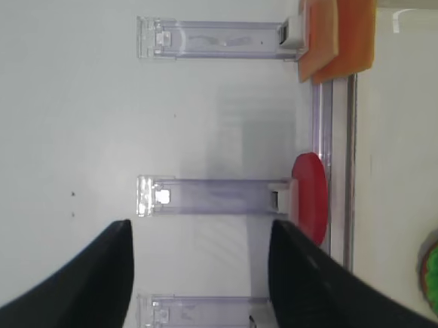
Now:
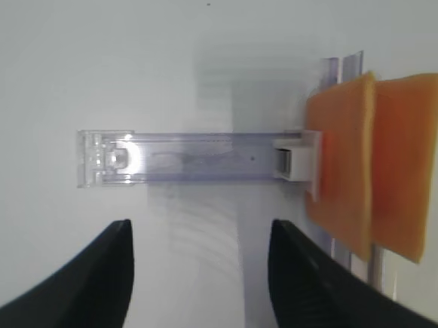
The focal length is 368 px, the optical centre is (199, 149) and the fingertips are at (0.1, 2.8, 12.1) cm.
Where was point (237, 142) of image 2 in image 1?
[251, 30]
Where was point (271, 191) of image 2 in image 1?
[275, 68]
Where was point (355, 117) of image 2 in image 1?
out of view
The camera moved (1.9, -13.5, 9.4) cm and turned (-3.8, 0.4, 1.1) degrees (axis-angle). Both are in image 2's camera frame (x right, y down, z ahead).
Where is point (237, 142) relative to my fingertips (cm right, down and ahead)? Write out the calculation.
Match in image 1: (251, 30)
Lens distortion: small
Corrected for the turn = (251, 30) rotated by (3.8, -0.4, -1.1) degrees = (247, 2)
Disparity in y = 2 - 142 = -140 px
Pixels from centre = 2 - 149 = -147 px
Depth = (focal length × move down - pixels from centre × move ahead) / disparity = (368 × (-13.5) - (-147) × 9.4) / (-140) = (-4968 - (-1381.8)) / (-140) = -3586.2 / (-140) = 25.6 cm
Right of the camera = (x - centre x) × depth / focal length = (237 - 199) × 25.6 / 368 = 2.6 cm
Down from the camera = (y - centre y) × depth / focal length = (142 - 149) × 25.6 / 368 = -0.5 cm
From the fingertips = (right, down, depth) - fingertips = (2.6, -0.5, 25.6) - (0.1, 2.8, 12.1) = (2.5, -3.3, 13.5) cm
Would the fingertips close on that exact spot? no
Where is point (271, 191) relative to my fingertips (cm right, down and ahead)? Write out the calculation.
Match in image 1: (275, 68)
Lens distortion: small
Corrected for the turn = (275, 68) rotated by (3.8, -0.4, -1.1) degrees = (272, 41)
Disparity in y = 41 - 191 = -150 px
Pixels from centre = 41 - 149 = -108 px
Depth = (focal length × move down - pixels from centre × move ahead) / disparity = (368 × (-13.5) - (-108) × 9.4) / (-150) = (-4968 - (-1015.2)) / (-150) = -3952.8 / (-150) = 26.4 cm
Right of the camera = (x - centre x) × depth / focal length = (271 - 199) × 26.4 / 368 = 5.2 cm
Down from the camera = (y - centre y) × depth / focal length = (191 - 149) × 26.4 / 368 = 3.0 cm
From the fingertips = (right, down, depth) - fingertips = (5.2, 3.0, 26.4) - (0.1, 2.8, 12.1) = (5.1, 0.2, 14.3) cm
Would the fingertips close on that exact spot? no
